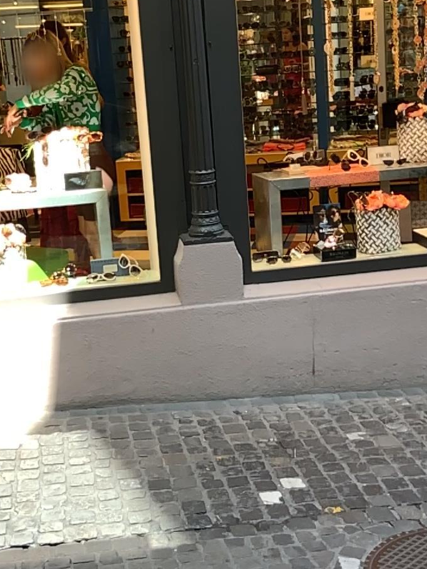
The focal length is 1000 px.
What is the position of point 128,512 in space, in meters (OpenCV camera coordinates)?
(-0.31, 0.84, 3.75)

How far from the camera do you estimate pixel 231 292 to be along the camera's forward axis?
4.76 meters

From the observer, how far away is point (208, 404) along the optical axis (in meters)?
4.80

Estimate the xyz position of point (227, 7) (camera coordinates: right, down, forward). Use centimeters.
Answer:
(6, -129, 461)

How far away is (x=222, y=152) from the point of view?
15.1ft

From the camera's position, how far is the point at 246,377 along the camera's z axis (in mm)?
4876

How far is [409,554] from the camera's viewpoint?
3.36 metres

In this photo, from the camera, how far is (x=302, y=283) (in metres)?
4.87

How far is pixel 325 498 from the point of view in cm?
383

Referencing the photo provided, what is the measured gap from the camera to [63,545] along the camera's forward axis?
351cm

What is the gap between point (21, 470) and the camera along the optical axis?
164 inches

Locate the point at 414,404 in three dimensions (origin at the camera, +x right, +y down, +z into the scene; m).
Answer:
(0.95, 0.57, 4.74)
